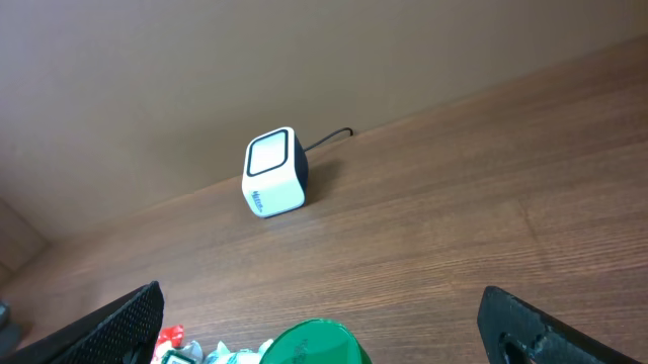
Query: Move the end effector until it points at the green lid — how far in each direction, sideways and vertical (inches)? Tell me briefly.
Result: Jog 0.1 inches left and 3.6 inches down.
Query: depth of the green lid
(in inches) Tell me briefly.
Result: The camera is 7.4 inches from the green lid.
